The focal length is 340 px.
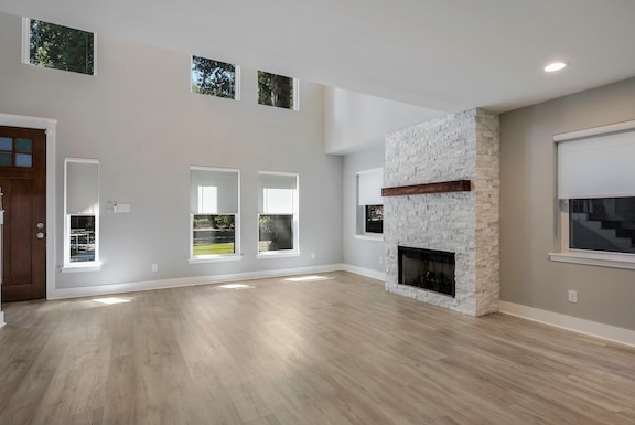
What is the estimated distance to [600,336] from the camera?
359 centimetres

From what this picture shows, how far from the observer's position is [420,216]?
5.23 meters

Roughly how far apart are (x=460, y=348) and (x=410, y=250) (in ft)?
7.27

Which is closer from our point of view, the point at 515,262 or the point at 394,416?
the point at 394,416

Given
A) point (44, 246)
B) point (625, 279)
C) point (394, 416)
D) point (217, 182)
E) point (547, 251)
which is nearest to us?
point (394, 416)

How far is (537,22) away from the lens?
242 centimetres

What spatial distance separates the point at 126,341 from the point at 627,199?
5.51 meters

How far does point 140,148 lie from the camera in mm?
5947

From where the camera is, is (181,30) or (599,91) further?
(599,91)

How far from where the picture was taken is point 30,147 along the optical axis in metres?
5.34

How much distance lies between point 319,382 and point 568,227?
3.52 meters

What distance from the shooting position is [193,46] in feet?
9.47

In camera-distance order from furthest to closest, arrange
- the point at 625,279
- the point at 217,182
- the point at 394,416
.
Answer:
the point at 217,182
the point at 625,279
the point at 394,416

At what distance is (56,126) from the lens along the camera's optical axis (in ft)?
17.7

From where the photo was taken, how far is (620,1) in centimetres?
216

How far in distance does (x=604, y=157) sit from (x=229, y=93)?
6091 millimetres

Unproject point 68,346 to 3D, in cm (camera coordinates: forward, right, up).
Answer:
(349, -252, -135)

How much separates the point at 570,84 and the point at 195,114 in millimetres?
5762

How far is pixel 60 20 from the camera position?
246 cm

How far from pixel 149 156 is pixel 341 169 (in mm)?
4032

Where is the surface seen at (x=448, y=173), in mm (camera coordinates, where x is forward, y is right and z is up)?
(4812, 1875, 554)

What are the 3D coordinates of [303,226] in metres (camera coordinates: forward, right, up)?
(7.55, -0.30, -0.32)

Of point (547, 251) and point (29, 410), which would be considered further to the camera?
point (547, 251)
